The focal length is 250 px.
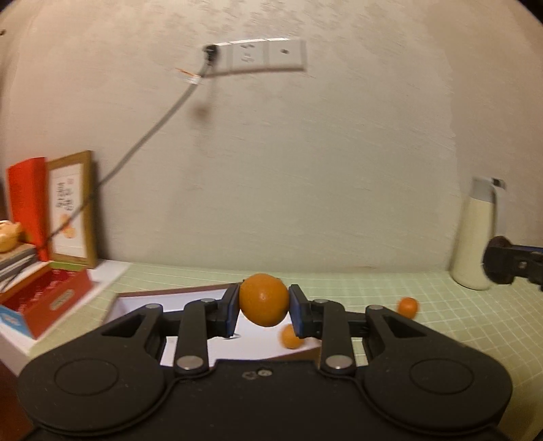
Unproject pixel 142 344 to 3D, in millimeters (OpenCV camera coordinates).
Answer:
(-38, 35, 65)

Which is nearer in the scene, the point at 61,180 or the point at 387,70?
the point at 387,70

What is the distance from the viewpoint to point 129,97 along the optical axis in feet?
1.81

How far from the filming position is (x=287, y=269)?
639 mm

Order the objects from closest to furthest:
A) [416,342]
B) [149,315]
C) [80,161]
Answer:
[416,342]
[149,315]
[80,161]

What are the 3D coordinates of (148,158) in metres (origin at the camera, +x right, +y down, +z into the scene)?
(-0.311, -0.188, 0.598)

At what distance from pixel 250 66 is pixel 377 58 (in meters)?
0.31

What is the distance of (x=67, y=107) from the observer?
22.55 inches

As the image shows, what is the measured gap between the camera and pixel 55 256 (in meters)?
0.64

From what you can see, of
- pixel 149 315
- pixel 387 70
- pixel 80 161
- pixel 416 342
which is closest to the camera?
pixel 416 342

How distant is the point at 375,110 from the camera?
1.651ft

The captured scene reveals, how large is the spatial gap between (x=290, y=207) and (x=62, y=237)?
72.1 cm

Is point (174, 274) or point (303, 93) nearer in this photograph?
point (303, 93)

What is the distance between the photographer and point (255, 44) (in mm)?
482

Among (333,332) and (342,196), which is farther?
(342,196)

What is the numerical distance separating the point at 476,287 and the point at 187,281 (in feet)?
2.32

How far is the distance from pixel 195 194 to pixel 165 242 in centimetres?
16.6

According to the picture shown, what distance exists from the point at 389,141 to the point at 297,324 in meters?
0.56

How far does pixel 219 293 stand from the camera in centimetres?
47.4

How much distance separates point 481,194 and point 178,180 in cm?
74.3

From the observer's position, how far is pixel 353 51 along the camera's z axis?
46.5 centimetres

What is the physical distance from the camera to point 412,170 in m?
0.53

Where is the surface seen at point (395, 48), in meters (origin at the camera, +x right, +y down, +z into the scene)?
(0.319, -0.451, 0.444)
